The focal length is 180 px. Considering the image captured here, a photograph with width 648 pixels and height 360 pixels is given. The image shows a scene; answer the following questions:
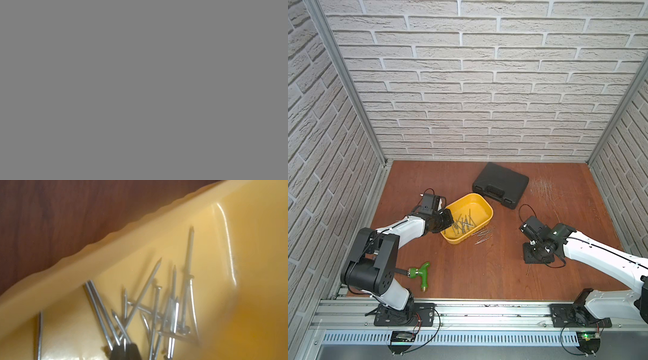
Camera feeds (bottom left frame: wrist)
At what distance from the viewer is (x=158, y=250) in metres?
0.147

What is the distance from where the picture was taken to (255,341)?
0.190m

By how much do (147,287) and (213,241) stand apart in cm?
9.0

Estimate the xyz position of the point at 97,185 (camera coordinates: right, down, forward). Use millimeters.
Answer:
(-30, -51, 108)

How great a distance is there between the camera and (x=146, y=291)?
14.6 cm

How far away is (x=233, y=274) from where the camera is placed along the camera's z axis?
0.215 m

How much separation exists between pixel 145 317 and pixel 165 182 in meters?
0.103

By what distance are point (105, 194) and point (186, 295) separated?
0.114 m

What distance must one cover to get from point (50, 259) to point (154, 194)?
8.7 centimetres

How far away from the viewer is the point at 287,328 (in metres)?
0.183

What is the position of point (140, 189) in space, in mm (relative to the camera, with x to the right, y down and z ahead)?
(-3, -56, 129)

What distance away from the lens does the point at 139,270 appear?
5.44 inches

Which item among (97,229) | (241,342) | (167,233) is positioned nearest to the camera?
(97,229)

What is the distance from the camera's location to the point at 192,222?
165 mm

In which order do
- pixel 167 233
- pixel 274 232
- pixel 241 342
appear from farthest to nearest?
pixel 241 342 → pixel 274 232 → pixel 167 233

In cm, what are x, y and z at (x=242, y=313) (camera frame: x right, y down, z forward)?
(10.3, 4.2, 21.1)

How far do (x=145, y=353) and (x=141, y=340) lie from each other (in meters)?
0.012

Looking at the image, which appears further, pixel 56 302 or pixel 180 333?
pixel 180 333

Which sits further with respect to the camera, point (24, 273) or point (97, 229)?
point (97, 229)

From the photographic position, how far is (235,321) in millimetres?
210

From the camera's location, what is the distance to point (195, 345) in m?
0.193

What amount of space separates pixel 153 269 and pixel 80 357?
76mm

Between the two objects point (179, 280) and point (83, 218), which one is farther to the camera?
point (179, 280)
